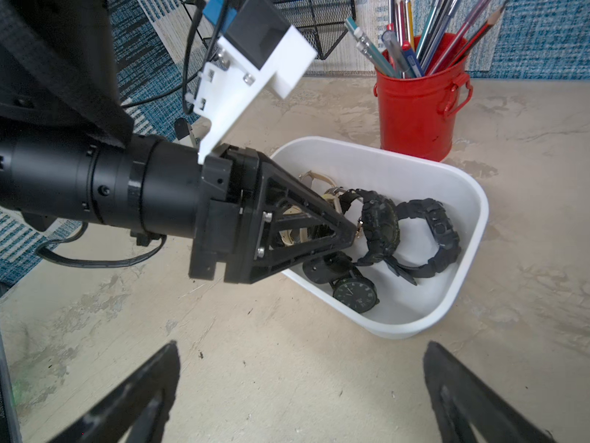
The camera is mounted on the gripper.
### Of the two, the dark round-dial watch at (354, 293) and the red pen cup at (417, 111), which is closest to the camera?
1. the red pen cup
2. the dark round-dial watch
2. the dark round-dial watch

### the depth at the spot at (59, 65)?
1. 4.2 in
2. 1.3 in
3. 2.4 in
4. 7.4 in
1. 4.2 in

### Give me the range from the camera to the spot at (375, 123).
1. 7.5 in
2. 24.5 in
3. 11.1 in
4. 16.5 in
4. 16.5 in

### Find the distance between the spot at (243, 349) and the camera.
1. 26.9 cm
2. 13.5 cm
1. 26.9 cm

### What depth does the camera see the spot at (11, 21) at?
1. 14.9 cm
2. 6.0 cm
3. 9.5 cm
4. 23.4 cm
3. 9.5 cm

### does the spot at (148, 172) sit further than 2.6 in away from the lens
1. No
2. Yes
2. Yes

